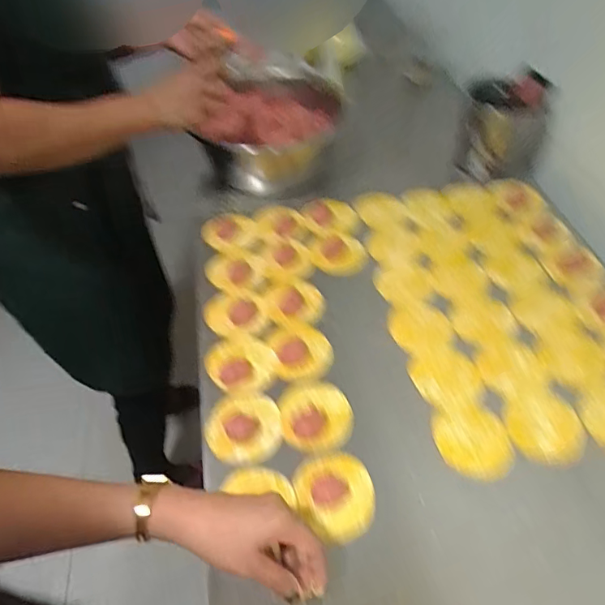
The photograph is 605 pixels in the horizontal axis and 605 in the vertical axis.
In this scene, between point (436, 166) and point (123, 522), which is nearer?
point (123, 522)

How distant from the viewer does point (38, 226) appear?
688mm

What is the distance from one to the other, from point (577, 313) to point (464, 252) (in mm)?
175

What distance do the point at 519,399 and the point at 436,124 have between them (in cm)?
72.1

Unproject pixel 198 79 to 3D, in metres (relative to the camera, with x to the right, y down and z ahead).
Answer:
(-0.144, -0.307, 0.667)

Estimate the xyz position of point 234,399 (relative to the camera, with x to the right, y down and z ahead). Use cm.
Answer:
(-8.0, 11.5, 57.4)

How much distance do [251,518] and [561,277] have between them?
564 mm

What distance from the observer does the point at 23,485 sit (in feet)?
1.16

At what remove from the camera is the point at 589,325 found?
2.127ft

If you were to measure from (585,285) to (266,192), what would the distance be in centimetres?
51.9

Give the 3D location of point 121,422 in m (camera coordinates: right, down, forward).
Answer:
(-0.532, 0.353, 1.419)

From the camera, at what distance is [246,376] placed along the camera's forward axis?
23.42 inches

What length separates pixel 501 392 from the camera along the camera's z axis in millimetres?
580

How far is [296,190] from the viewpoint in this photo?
0.88 metres

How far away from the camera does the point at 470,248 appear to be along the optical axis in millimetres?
739

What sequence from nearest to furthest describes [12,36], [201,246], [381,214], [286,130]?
[12,36], [381,214], [286,130], [201,246]

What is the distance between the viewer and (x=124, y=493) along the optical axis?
0.37 metres

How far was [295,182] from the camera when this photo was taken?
2.779ft

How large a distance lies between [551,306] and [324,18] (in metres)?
0.76

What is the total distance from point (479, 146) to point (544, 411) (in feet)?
1.59

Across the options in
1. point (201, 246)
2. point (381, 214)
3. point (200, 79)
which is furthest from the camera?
point (201, 246)

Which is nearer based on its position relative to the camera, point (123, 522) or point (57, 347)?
point (123, 522)

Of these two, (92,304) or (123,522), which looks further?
(92,304)
